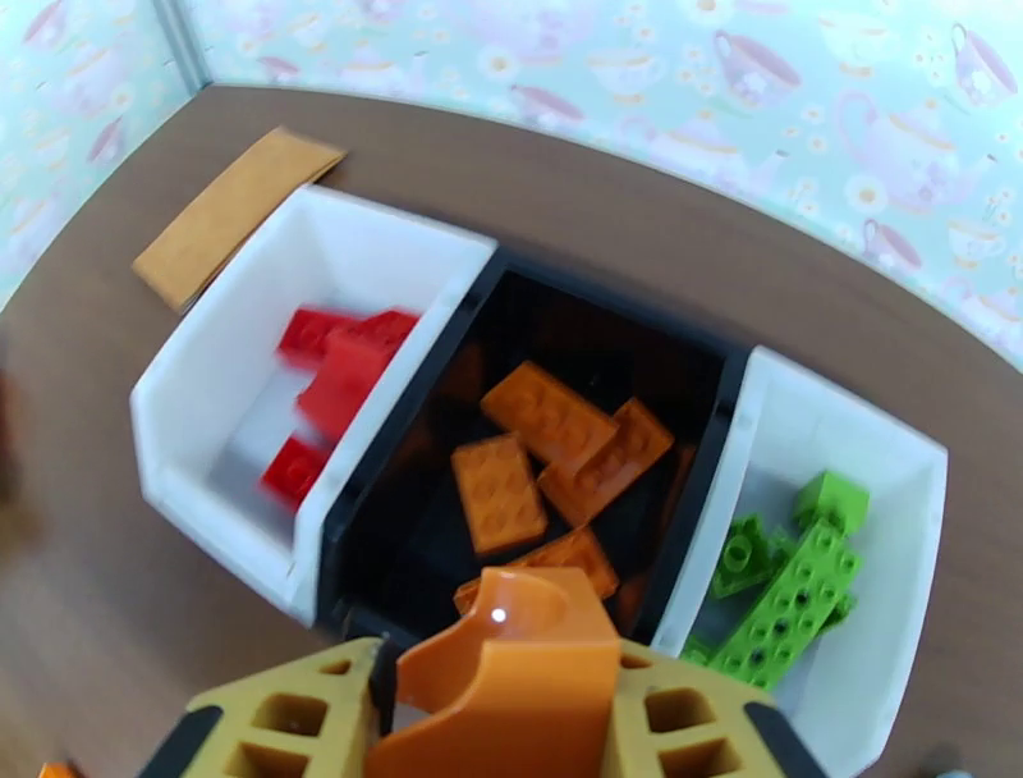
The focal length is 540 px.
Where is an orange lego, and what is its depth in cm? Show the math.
Position in the image: (503, 506)
Endpoints: (485, 441), (513, 545)
Span in pixels = sqrt((513 - 485)^2 + (545 - 441)^2) = 108 px
Physical span: about 5.0 cm
Distance = focal length * physical span / span in pixels = 540 * 5.0 / 108 = 25.0 cm
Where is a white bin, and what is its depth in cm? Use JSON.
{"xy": [215, 415], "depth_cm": 26.1}
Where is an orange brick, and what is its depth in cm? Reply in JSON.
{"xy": [583, 493], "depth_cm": 24.3}
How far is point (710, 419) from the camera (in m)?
0.193
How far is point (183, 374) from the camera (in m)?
0.228
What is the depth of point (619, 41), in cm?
31.8
